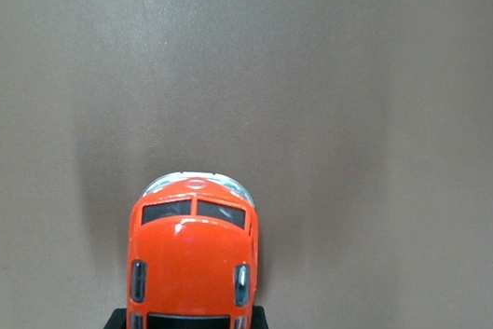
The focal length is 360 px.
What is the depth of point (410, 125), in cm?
15.9
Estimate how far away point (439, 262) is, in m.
0.167
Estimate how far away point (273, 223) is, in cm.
16.4
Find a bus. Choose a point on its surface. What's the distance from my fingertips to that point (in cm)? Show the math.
Where the fingertips would meet: pixel (189, 326), depth ≈ 16.4 cm
Bus: pixel (193, 234), depth ≈ 11.7 cm
Ahead = object depth - fingertip depth = 11.7 - 16.4 = -4.7 cm
Right of the fingertips ≈ 0.4 cm
Down from the fingertips ≈ -4.8 cm
Total distance = sqrt(ahead^2 + right^2 + down^2) = sqrt((-4.7)^2 + 0.4^2 + (-4.8)^2) = 6.7 cm
